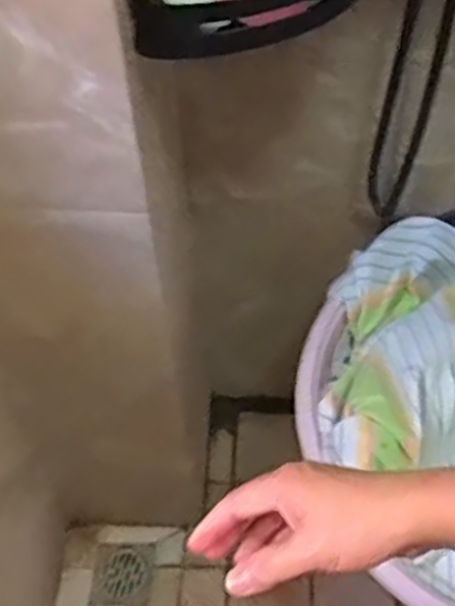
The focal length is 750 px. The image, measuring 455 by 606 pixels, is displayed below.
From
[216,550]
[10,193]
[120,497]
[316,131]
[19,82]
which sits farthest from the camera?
[120,497]

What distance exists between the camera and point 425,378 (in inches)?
34.81

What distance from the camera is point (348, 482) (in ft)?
1.524

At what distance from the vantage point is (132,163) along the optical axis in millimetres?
704

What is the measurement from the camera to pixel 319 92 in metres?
0.914

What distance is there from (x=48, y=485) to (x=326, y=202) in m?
0.629

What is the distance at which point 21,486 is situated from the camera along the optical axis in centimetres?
125.2

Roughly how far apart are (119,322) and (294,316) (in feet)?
1.758

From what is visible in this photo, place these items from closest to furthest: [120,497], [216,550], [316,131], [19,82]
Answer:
[216,550] < [19,82] < [316,131] < [120,497]

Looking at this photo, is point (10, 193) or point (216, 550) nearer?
point (216, 550)

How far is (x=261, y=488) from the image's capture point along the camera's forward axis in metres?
0.486

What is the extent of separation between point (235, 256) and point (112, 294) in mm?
338

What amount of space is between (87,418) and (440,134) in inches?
25.22

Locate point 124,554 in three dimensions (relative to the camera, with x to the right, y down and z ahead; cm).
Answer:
(-18.2, 44.9, 147.5)

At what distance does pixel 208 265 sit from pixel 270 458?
435 millimetres

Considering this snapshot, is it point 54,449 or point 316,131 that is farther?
point 54,449

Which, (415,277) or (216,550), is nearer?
(216,550)

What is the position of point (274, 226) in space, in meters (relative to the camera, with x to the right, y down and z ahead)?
(0.071, -0.117, 1.143)

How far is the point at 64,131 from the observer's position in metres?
0.681

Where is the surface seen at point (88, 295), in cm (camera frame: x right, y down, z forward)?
(-15.8, -1.1, 88.8)

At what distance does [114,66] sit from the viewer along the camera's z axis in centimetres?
61.2

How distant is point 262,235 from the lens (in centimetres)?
115.8

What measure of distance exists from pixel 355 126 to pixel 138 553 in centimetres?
91.3
